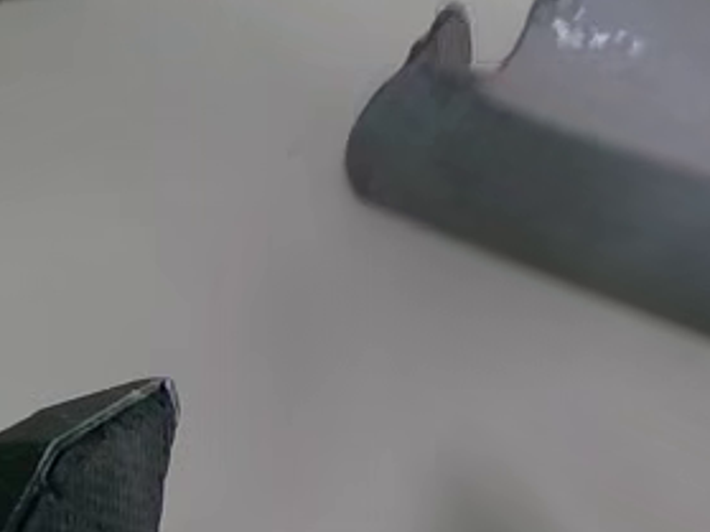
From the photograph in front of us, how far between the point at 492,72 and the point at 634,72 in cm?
4.0

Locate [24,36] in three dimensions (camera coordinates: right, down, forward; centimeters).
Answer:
(-9.6, -6.7, 30.8)

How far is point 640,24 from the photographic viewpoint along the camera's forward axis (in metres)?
0.281

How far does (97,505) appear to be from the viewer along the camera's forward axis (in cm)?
7.9

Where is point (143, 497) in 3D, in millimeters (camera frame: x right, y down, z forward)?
(-19, 21, 91)

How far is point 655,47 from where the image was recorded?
0.280 meters

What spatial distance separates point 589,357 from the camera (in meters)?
0.203

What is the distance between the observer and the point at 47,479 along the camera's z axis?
0.071 metres

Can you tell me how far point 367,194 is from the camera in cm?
24.2

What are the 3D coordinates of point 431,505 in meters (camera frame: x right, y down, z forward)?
(0.014, 0.043, 0.177)

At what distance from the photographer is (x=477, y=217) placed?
229mm

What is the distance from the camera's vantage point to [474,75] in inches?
10.96

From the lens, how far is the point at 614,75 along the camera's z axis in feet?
0.915
